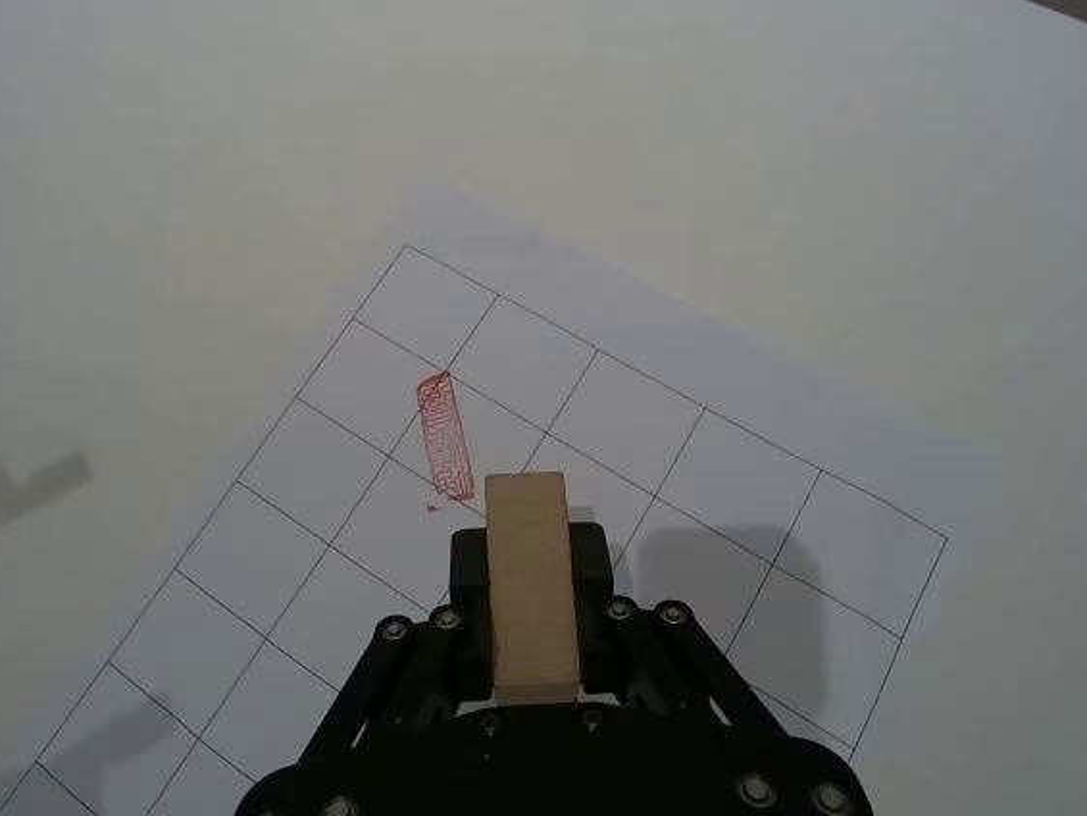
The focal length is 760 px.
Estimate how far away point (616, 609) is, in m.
0.15
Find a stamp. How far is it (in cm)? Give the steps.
Location: (435, 393)
Opposite edges: (431, 378), (457, 498)
Span in pixels = √((457 - 431)² + (498 - 378)²) = 123 px
Actual span ≈ 4.0 cm
Depth = focal length × actual span / span in pixels = 760 × 4.0 / 123 = 24.7 cm
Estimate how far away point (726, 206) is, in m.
0.26
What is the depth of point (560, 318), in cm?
25.3
